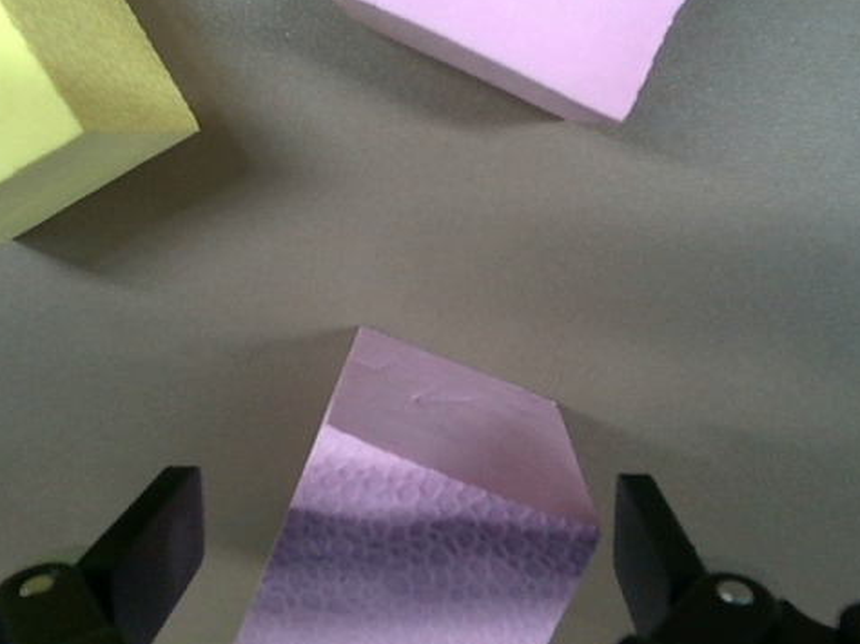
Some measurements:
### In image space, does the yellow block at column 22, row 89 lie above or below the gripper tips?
above

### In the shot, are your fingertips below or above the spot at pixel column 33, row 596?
above

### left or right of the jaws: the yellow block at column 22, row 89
left

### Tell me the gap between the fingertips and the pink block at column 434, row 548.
0.030 m

